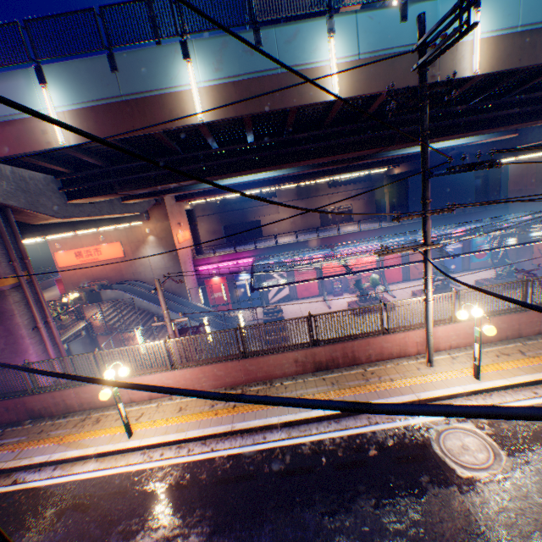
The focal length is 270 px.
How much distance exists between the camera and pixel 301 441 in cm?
739

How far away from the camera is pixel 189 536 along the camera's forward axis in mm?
5648

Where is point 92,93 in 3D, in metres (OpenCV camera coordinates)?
(-6.22, -6.19, 9.45)

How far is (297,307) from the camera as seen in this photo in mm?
31328

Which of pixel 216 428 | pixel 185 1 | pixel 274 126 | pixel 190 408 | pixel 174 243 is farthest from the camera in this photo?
pixel 174 243

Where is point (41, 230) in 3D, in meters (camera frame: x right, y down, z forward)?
(-11.34, -1.99, 13.41)

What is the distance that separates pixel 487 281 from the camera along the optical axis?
28.2 metres

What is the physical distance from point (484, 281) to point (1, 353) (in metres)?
37.5

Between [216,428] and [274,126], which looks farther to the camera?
[274,126]

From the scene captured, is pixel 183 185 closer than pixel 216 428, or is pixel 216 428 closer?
pixel 216 428

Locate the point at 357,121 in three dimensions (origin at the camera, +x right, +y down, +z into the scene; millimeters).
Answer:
(4084, -7032, 12750)

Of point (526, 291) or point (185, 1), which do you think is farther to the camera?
point (526, 291)

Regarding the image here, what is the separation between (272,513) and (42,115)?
297 inches

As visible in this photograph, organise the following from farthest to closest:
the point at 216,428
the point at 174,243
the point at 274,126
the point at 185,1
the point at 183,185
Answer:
the point at 174,243
the point at 183,185
the point at 274,126
the point at 216,428
the point at 185,1

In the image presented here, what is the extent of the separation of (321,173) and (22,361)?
28071 mm

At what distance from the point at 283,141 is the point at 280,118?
1594 mm

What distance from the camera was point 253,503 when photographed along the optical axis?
6066 mm

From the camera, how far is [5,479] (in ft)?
25.5

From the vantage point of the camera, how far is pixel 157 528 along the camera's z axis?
591 cm

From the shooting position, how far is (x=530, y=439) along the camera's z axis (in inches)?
252

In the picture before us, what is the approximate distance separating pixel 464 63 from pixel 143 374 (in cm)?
1586

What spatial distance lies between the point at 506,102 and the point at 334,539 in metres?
18.2

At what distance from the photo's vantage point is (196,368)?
31.5ft
